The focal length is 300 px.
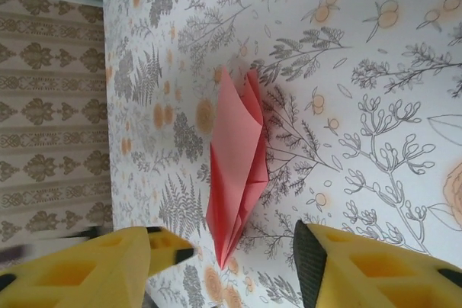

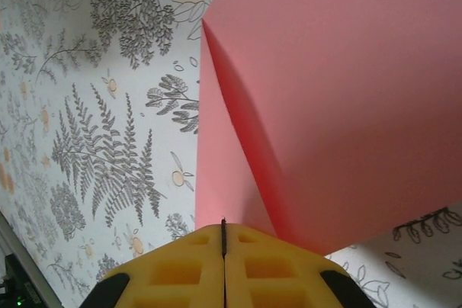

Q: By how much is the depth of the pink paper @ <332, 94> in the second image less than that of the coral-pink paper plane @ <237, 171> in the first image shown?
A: 18.5 centimeters
